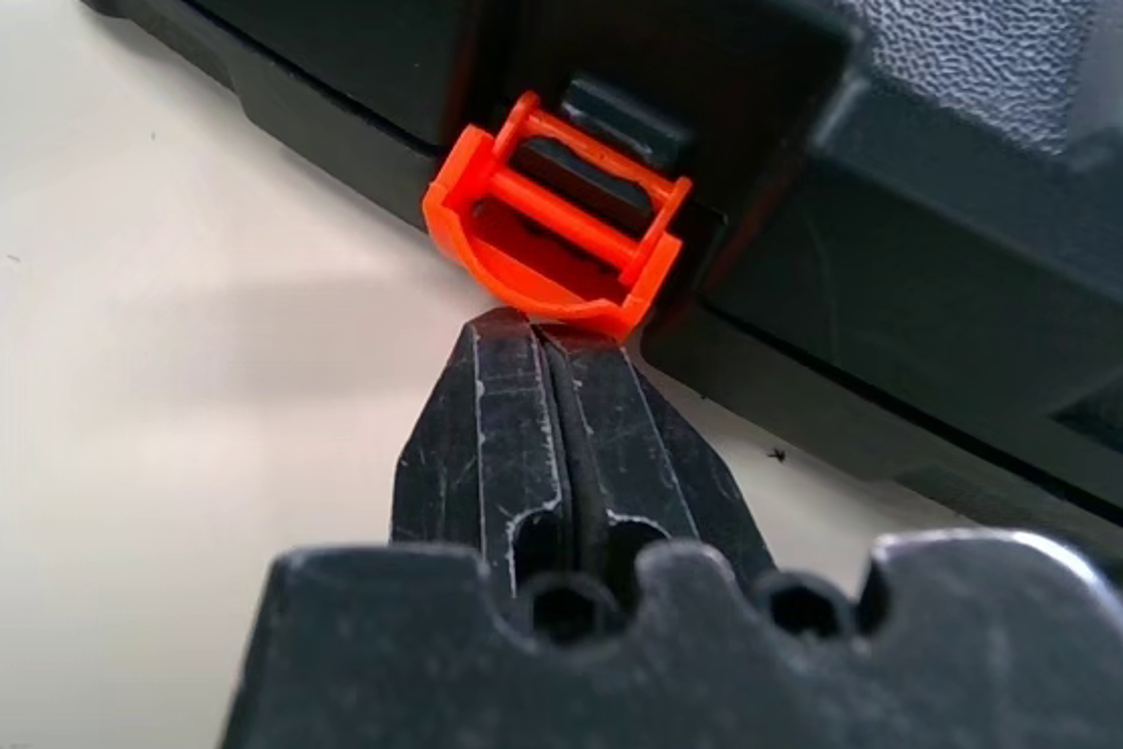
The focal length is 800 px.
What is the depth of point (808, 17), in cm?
7.4
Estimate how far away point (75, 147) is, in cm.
13.6
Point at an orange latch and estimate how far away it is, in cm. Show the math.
Position in the image: (556, 232)
Edges: (446, 159), (665, 279)
Size in the image = sqrt((665 - 446)^2 + (279 - 159)^2) = 250 px
Real size ≈ 2.9 cm
Depth = focal length * real size / size in the image = 800 * 2.9 / 250 = 9.3 cm
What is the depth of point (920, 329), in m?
0.081
